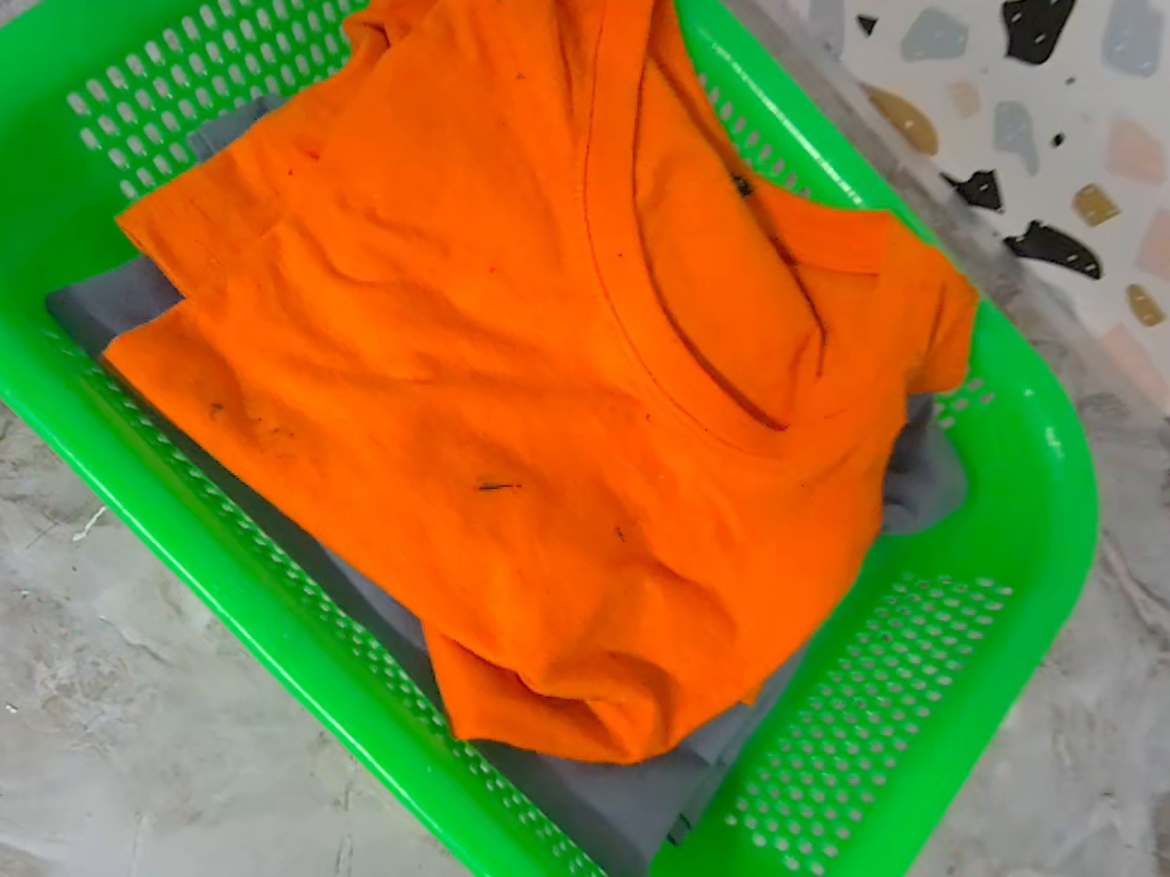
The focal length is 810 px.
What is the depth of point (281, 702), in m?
0.320
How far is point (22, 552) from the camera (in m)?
0.306
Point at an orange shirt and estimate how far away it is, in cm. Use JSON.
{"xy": [543, 357], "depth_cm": 29.8}
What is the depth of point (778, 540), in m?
0.298
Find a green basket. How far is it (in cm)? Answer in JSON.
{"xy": [54, 126], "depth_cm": 25.5}
